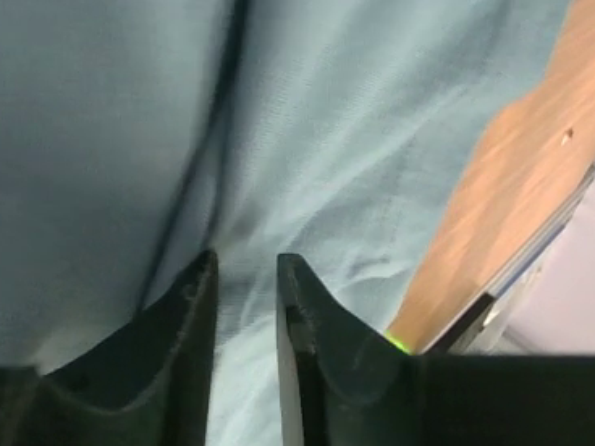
What depth does the camera see the surface at (566, 210) at? Report lengths in cm.
Roughly 65.1 cm.

Tell me the distance between the camera and the surface at (76, 58). Report lengths in cm.
That's 9.2 cm.

Which is more close to camera, the surface at (267, 338) or the surface at (170, 92)?
Looks like the surface at (170, 92).

Can you tell how far the surface at (181, 312) is from the camera? Report lengths in cm.
It's 10.0 cm away.

